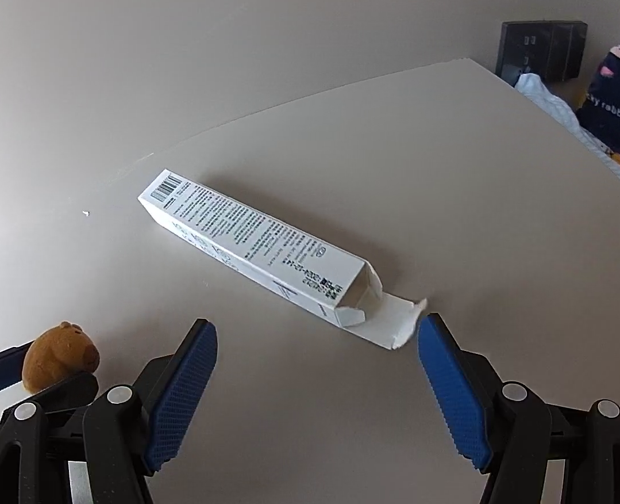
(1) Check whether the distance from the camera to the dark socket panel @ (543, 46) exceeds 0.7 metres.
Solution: Nope
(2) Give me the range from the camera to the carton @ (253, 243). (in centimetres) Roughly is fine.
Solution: About 16 centimetres.
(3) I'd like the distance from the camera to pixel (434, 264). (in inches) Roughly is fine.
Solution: The camera is 7 inches from pixel (434, 264).
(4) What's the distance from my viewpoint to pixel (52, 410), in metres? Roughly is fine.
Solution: It's about 0.11 metres away.
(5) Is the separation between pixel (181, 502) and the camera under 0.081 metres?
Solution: Nope
